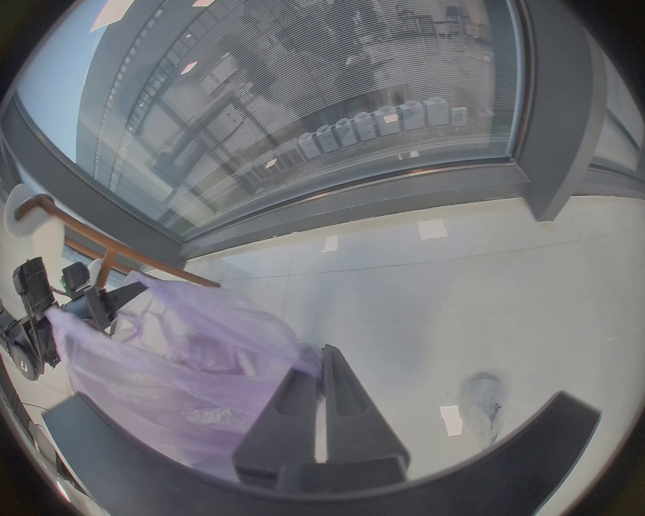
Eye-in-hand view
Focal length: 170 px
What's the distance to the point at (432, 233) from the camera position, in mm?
Roughly 339 mm.
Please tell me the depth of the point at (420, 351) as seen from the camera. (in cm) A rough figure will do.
Roughly 27 cm.
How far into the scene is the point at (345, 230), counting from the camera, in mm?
Roughly 441 mm.
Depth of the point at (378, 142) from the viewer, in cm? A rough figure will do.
Roughly 32 cm.
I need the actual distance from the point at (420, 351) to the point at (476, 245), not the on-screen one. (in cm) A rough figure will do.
Roughly 25 cm.
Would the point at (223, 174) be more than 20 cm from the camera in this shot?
Yes.
